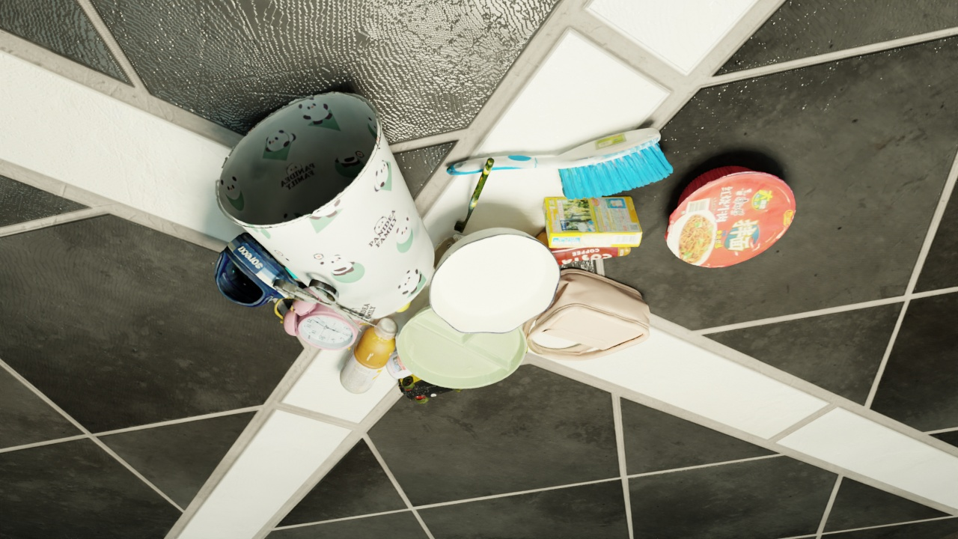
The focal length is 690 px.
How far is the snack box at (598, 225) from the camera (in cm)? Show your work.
Edges: (545, 226), (640, 224)
Physical span parallel to the image plane ≈ 14.6 cm
Span in pixels = sqrt((640 - 545)^2 + (226 - 224)^2) = 95 px
Distance from the camera = focal length * physical span / span in pixels = 690 * 14.6 / 95 = 106.0 cm
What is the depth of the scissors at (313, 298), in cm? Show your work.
Edges: (273, 283), (371, 325)
Physical span parallel to the image plane ≈ 14.7 cm
Span in pixels = sqrt((371 - 273)^2 + (325 - 283)^2) = 107 px
Distance from the camera = focal length * physical span / span in pixels = 690 * 14.7 / 107 = 94.8 cm
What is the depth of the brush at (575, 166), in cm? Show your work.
Edges: (447, 172), (661, 135)
Physical span parallel to the image plane ≈ 31.8 cm
Span in pixels = sqrt((661 - 447)^2 + (172 - 135)^2) = 217 px
Distance from the camera = focal length * physical span / span in pixels = 690 * 31.8 / 217 = 101.1 cm
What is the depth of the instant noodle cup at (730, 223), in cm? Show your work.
Edges: (669, 216), (794, 216)
Physical span parallel to the image plane ≈ 19.5 cm
Span in pixels = 794 - 669 = 125 px
Distance from the camera = focal length * physical span / span in pixels = 690 * 19.5 / 125 = 107.6 cm
